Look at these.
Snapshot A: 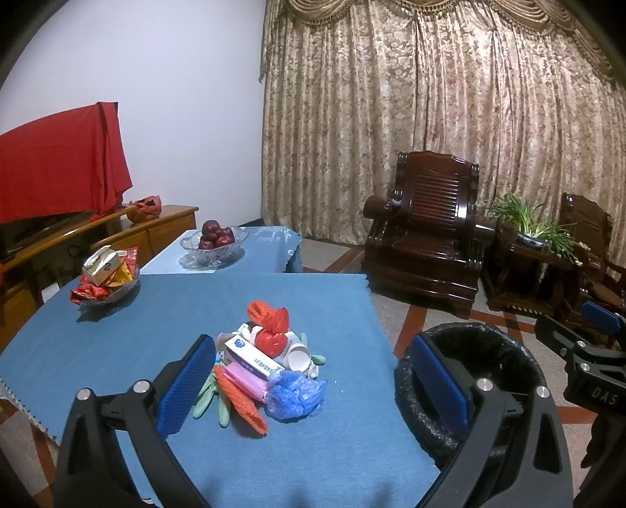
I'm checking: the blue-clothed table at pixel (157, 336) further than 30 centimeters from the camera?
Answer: yes
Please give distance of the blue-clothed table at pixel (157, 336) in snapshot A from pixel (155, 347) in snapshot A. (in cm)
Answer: 3.8
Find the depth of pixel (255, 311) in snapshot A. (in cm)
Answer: 47.2
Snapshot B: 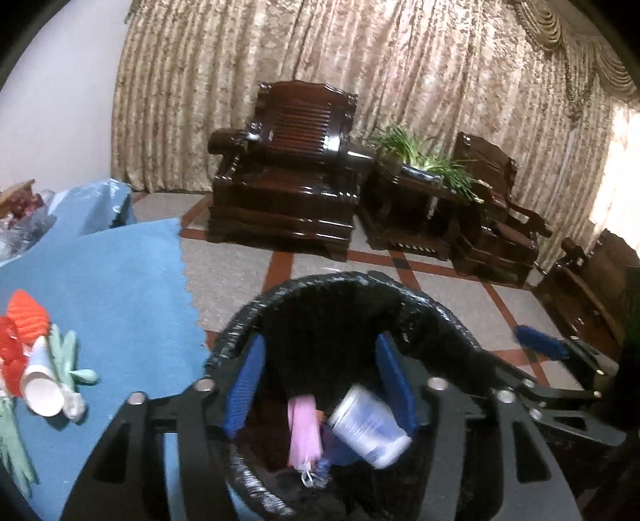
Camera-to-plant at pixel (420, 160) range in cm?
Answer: 135.9
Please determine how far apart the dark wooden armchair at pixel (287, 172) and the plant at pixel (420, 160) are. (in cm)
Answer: 85.1
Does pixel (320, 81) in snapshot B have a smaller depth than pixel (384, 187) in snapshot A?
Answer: yes
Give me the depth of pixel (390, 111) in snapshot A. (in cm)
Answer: 173.3
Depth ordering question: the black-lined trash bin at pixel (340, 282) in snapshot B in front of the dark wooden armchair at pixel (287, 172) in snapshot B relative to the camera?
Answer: yes
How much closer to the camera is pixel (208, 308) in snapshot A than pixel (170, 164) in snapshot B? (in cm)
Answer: 114.2
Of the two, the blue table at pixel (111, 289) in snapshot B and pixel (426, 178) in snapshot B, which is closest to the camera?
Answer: blue table at pixel (111, 289) in snapshot B
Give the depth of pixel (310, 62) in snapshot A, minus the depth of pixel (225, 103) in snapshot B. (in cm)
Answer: 32.6
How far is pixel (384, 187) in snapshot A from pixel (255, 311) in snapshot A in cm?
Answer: 196.1
